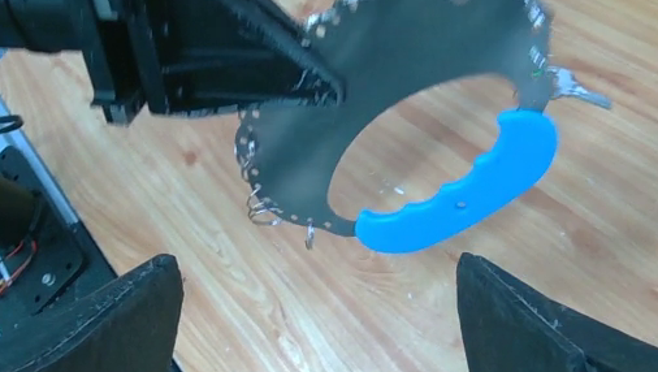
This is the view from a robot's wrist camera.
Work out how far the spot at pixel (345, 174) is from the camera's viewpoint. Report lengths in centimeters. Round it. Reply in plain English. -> The spot at pixel (345, 174) is at a depth of 44 centimeters.
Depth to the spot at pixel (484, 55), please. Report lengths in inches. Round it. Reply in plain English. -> Relative to the camera, the spot at pixel (484, 55) sits at a depth of 9 inches.
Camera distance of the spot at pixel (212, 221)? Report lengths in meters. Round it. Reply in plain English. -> From the lens, the spot at pixel (212, 221) is about 0.46 meters away.
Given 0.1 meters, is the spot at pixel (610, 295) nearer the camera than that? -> No.
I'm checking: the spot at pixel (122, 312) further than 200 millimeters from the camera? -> No.
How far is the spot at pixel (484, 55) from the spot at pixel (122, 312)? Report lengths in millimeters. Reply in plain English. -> The 3D distance between the spot at pixel (484, 55) and the spot at pixel (122, 312) comes to 176 millimeters.
